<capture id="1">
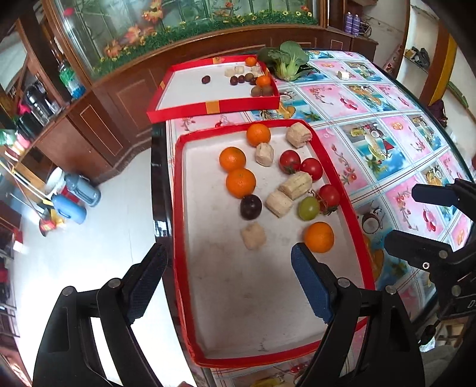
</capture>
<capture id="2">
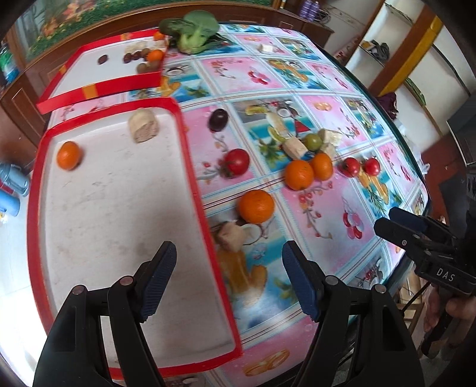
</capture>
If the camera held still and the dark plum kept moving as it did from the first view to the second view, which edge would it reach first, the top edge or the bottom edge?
The top edge.

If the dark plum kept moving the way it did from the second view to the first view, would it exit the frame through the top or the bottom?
The bottom.

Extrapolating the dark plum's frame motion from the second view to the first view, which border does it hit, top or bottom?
Bottom.

